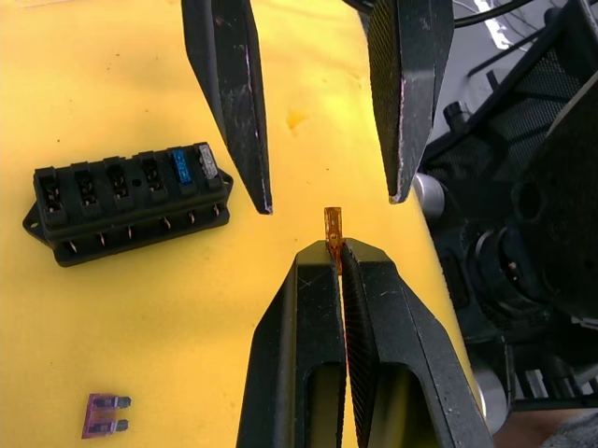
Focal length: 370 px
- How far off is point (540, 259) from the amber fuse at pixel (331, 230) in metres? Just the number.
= 0.269
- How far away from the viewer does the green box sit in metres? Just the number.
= green box not found
